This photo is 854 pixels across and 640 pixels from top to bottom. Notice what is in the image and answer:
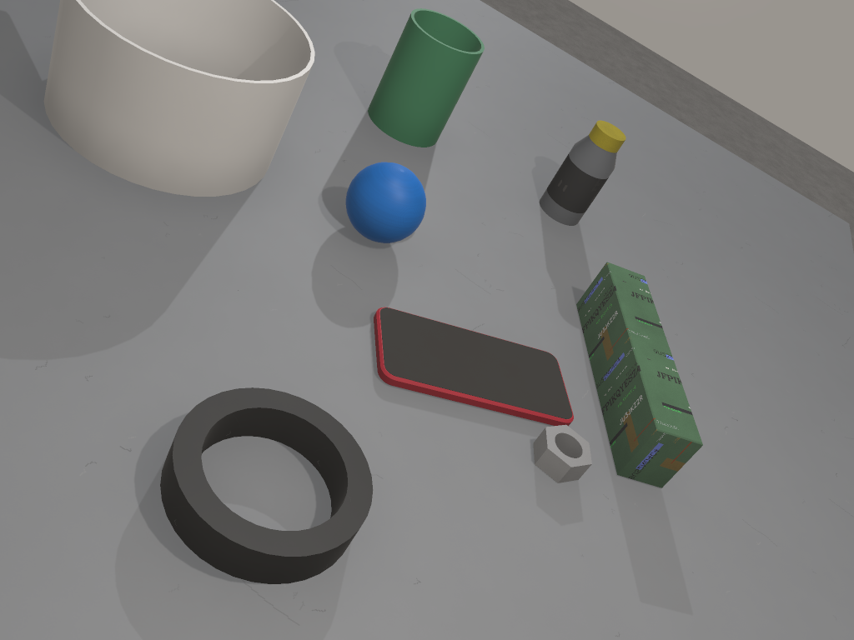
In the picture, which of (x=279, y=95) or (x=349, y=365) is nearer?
(x=349, y=365)

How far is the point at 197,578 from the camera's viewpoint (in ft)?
1.35

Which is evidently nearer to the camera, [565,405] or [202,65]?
[565,405]

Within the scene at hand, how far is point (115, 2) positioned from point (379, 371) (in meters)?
0.35

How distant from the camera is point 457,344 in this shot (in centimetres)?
61.2

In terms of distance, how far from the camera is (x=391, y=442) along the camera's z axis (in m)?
0.53

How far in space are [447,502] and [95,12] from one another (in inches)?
17.21

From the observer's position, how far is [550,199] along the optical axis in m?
0.82

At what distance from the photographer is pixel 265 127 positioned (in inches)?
24.13

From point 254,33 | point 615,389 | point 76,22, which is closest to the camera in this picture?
point 76,22

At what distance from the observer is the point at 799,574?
1.979 ft

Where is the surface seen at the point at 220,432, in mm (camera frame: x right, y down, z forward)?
(-108, 59, 468)

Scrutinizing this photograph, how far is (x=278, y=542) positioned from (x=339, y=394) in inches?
5.42

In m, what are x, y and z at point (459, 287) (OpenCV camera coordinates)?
(0.024, -0.024, 0.678)

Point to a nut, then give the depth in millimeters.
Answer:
(562, 453), 561 millimeters

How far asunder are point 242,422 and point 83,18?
0.904 feet

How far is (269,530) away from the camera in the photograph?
0.42 m

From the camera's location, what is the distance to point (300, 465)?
1.596 ft
